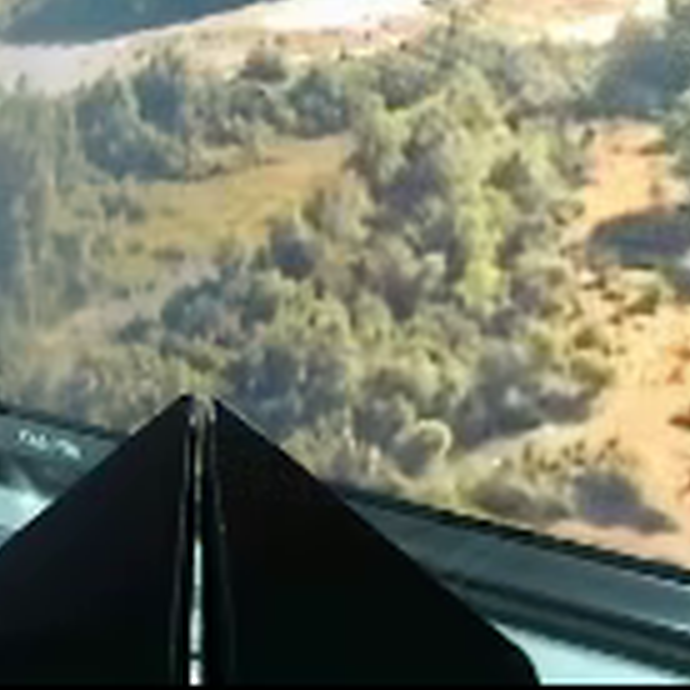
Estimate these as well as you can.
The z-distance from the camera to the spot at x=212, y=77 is 35.8 cm.
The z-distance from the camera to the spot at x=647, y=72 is 30.2 cm.
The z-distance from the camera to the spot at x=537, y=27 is 31.4 cm.
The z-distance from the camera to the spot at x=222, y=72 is 35.7 cm.
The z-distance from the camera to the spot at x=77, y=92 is 38.1 cm.
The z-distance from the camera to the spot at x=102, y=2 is 37.5 cm.
